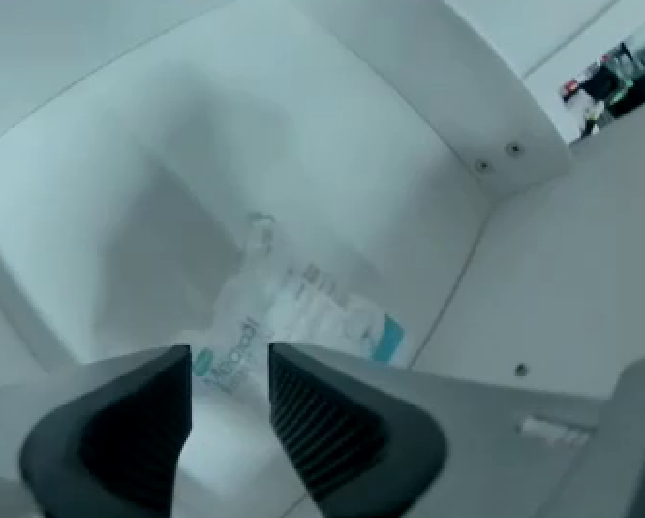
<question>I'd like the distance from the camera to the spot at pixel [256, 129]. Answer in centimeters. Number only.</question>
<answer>17.0</answer>
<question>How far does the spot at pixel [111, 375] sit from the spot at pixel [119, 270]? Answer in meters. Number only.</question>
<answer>0.077</answer>
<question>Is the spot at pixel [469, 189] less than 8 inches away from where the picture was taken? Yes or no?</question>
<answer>no</answer>
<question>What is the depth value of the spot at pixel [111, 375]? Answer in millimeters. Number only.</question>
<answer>70</answer>
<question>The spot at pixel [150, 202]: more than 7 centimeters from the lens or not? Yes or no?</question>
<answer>yes</answer>
